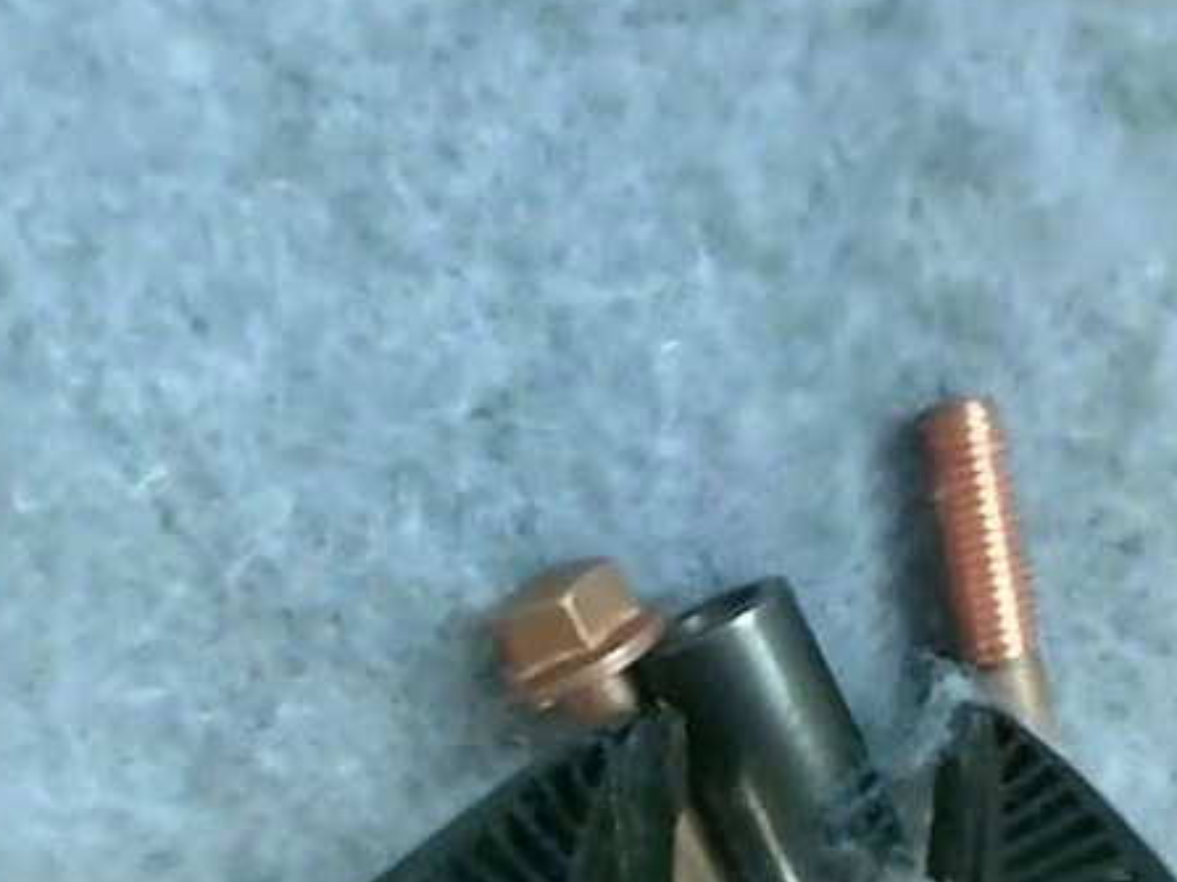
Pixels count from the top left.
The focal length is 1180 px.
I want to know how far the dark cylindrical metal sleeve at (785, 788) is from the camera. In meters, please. 0.12 m
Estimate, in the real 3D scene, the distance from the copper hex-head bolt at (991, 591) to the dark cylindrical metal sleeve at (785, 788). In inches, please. 1 in
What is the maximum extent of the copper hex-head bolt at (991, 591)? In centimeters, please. 3 cm
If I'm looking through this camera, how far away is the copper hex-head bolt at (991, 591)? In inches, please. 5 in
